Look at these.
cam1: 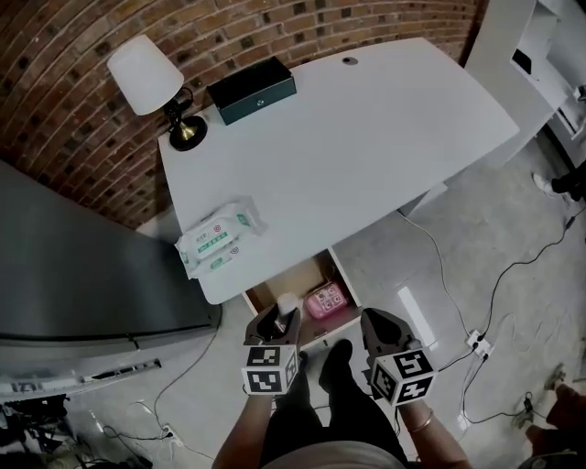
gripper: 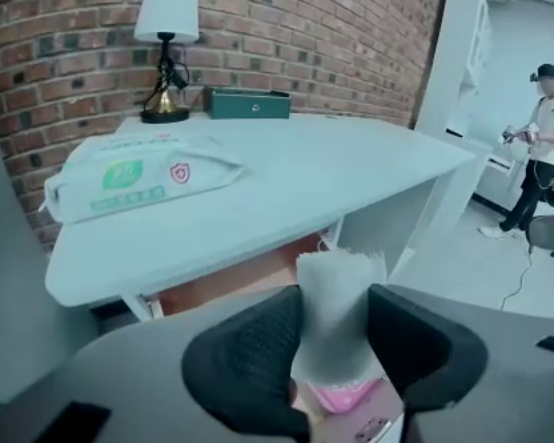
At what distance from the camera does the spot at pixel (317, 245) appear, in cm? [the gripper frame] 40.9 cm
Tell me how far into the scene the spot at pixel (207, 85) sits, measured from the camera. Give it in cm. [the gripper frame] 58.4 cm
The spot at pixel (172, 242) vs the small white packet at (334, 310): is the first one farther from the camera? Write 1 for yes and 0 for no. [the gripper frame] 1
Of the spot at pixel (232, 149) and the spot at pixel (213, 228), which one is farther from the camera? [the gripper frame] The spot at pixel (232, 149)
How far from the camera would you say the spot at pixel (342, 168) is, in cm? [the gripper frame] 31.1 cm
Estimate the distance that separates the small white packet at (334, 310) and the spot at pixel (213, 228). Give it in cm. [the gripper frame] 12.6 cm
